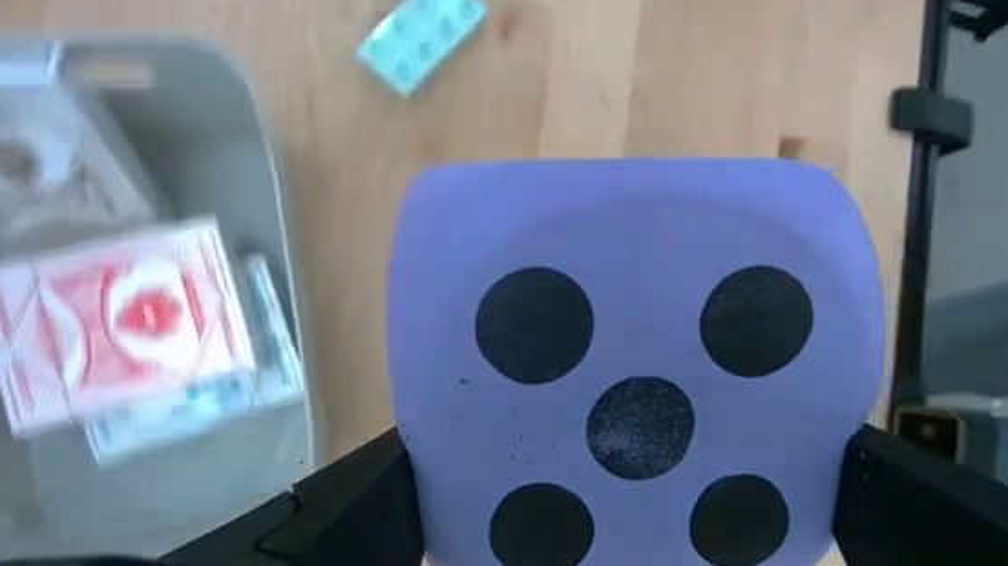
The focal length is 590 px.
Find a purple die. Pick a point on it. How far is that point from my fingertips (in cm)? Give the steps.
Where the fingertips would meet: pixel (625, 434), depth ≈ 11.0 cm
Purple die: pixel (636, 298), depth ≈ 8.7 cm
Forward = object depth − fingertip depth = 8.7 − 11.0 = -2.3 cm
Right of the fingertips ≈ 0.0 cm
Down from the fingertips ≈ -2.4 cm
Total distance = √(forward² + right² + down²) = √((-2.3)² + 0.0² + (-2.4)²) = 3.3 cm
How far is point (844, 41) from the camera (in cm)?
36.0
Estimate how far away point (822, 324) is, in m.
0.088
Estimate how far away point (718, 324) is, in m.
0.088
